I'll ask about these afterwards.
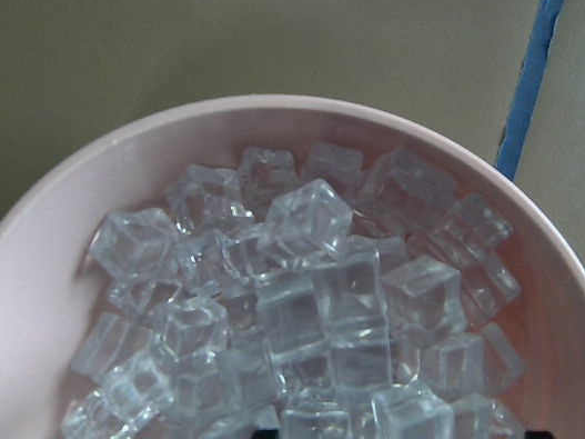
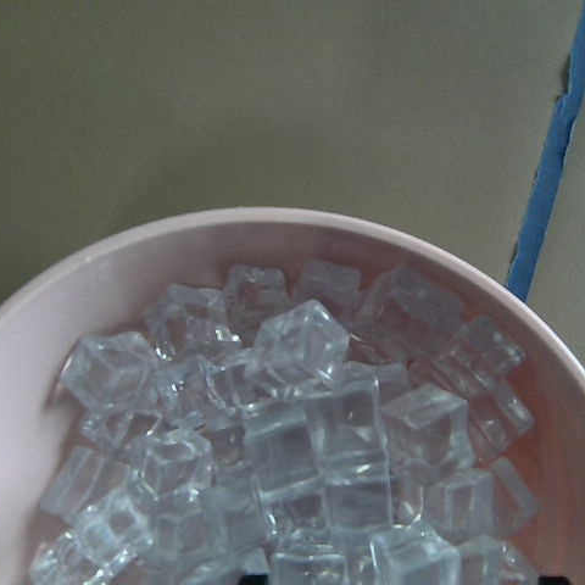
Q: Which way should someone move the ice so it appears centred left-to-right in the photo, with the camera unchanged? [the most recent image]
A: Left
